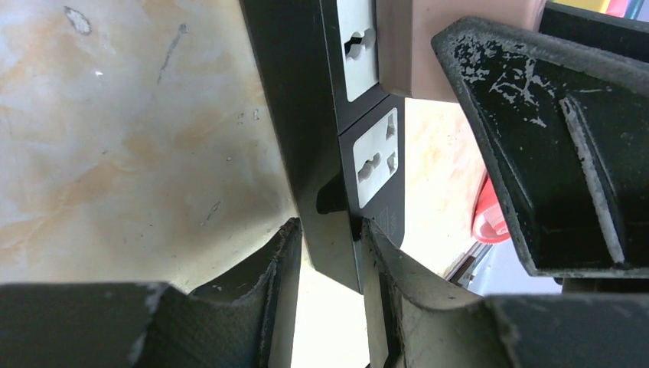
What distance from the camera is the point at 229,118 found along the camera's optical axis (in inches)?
4.57

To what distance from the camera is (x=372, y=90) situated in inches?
4.61

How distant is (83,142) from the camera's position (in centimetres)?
8.5

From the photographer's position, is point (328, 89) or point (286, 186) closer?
point (328, 89)

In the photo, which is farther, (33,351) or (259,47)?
(259,47)

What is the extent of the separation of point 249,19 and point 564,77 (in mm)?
92

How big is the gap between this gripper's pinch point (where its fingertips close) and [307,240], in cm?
2.5

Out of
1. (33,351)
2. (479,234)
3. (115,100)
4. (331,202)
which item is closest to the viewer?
(33,351)

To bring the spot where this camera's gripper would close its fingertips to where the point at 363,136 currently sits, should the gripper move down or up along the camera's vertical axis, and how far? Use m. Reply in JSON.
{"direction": "up", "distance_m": 0.037}

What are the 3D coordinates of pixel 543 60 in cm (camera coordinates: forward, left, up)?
(8.0, -5.2, 3.0)

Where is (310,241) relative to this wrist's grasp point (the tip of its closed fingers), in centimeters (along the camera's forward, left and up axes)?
(1.6, 1.0, -0.9)

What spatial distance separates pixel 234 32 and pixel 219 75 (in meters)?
0.015

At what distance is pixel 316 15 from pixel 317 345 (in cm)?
20.6

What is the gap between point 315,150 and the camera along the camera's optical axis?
0.122m

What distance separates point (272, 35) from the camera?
104mm

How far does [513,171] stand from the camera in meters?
0.100

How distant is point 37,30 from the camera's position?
7.2cm

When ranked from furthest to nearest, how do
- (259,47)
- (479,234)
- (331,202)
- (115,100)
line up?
(479,234)
(331,202)
(259,47)
(115,100)

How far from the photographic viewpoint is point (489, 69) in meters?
0.088

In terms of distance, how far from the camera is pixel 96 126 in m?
0.086

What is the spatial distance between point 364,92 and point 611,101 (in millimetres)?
67

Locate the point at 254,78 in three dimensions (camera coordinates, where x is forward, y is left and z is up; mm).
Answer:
(119, 27, 38)

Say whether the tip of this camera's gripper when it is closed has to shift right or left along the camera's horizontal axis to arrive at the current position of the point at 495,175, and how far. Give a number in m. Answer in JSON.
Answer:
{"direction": "right", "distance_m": 0.051}

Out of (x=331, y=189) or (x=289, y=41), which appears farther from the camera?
(x=331, y=189)

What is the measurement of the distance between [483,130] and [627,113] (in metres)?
0.032

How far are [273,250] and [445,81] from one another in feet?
0.247

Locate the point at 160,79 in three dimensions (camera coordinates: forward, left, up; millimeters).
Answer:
(95, 49, 30)
